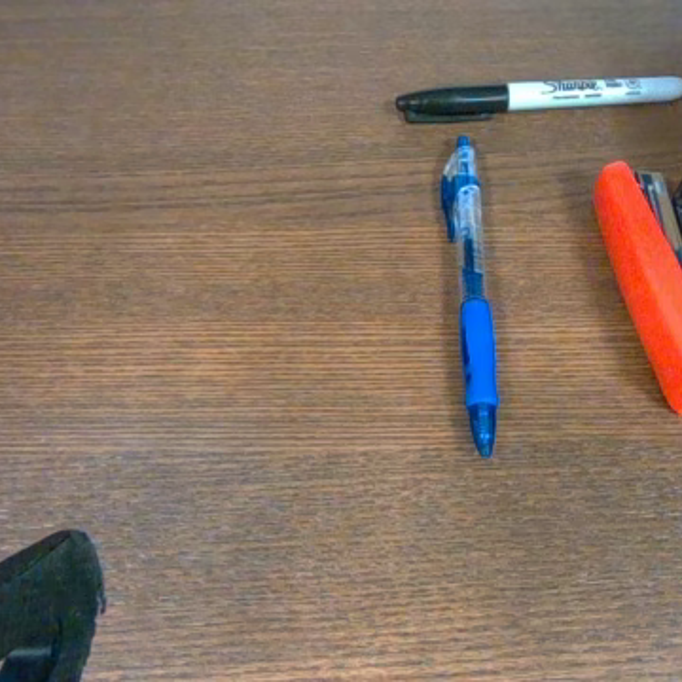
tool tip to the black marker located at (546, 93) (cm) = 24.5
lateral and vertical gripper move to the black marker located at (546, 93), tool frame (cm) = right: 6.3, up: 5.1
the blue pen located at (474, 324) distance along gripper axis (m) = 0.127
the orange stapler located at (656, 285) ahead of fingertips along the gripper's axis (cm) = 13.1
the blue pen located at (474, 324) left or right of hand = right
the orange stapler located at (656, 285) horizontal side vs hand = right
